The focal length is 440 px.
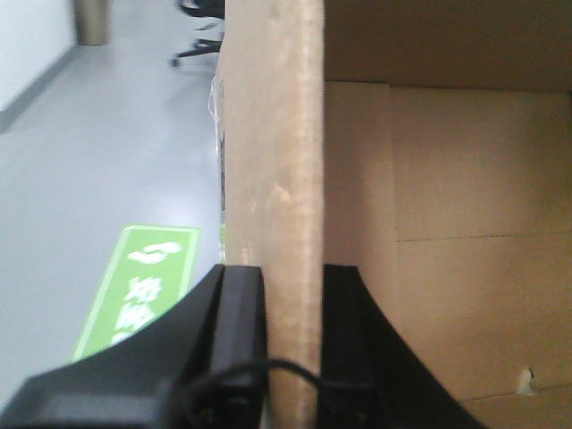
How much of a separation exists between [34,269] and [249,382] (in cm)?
163.5

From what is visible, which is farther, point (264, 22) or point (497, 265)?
point (497, 265)

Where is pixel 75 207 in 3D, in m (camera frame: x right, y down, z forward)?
(-0.798, 0.050, 1.773)

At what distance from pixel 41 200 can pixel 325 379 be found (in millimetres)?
1980

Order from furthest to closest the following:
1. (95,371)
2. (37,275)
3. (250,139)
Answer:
(37,275), (250,139), (95,371)

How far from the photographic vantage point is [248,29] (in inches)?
5.77

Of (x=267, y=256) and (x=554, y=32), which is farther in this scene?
(x=554, y=32)

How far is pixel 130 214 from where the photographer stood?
5.831 feet

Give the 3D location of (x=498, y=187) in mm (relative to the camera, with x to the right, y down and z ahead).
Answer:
(187, -7, 375)

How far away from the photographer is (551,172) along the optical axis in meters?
0.390

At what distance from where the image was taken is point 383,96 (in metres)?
0.357

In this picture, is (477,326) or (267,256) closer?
(267,256)

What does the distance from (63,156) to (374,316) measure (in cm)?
217.9

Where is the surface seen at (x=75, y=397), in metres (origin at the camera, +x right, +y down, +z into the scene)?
(-0.026, 0.026, 0.057)

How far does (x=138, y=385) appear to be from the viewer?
2.43 inches

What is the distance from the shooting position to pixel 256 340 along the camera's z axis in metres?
0.087

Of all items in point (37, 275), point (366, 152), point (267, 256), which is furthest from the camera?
point (37, 275)

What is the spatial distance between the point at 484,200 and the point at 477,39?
0.472 feet

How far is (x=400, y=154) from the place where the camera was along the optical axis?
36.3 cm

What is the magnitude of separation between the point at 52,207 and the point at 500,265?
69.58 inches

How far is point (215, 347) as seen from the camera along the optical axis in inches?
3.37

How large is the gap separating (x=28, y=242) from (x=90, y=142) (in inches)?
25.75

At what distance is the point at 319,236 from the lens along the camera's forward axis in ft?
0.280
